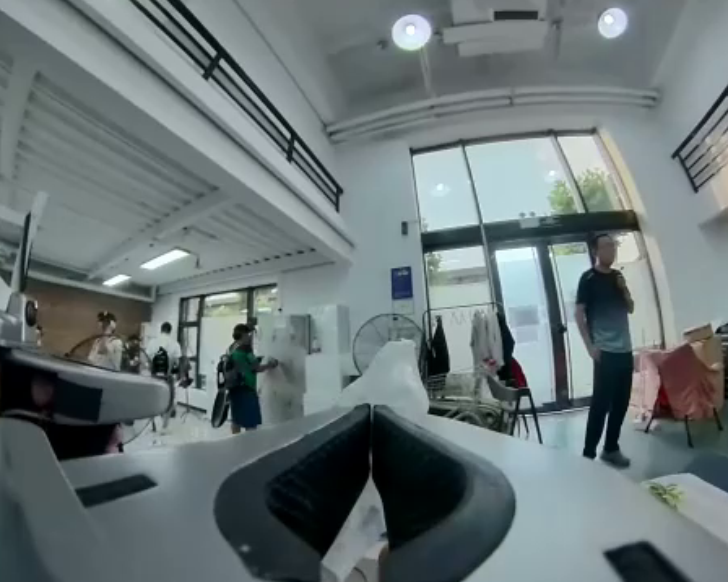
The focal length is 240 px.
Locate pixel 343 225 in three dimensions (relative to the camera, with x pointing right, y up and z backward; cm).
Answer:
(-28.5, 91.4, -335.5)

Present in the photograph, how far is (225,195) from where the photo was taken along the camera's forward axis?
6.826ft

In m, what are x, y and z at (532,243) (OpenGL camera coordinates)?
(2.439, 0.703, -3.110)

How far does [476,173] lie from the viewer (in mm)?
3580

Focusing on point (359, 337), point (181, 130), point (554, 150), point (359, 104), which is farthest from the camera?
point (359, 104)

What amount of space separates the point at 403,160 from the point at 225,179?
120.82 inches

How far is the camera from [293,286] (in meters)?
4.040

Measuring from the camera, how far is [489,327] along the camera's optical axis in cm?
263.1

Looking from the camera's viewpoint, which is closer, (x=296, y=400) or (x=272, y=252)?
(x=296, y=400)

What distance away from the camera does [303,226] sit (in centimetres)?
258.7

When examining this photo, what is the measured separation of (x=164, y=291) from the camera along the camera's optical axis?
557.1cm

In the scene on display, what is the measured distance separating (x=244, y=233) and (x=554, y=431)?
14.859 feet

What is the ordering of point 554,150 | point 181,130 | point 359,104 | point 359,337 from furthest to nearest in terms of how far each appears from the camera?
point 359,104, point 554,150, point 359,337, point 181,130

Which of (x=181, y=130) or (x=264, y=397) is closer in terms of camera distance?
(x=181, y=130)

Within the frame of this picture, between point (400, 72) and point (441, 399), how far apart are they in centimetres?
524.3

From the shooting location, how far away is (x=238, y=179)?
1.743 meters

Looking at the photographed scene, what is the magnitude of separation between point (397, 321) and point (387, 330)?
0.559ft

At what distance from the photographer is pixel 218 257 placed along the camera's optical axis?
397.5 cm

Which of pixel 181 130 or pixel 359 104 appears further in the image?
pixel 359 104

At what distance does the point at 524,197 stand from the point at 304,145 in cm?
329.9

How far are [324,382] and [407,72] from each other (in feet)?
17.149

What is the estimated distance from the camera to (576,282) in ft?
9.210

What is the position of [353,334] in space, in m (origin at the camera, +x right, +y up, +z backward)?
(-0.153, -0.617, -3.493)
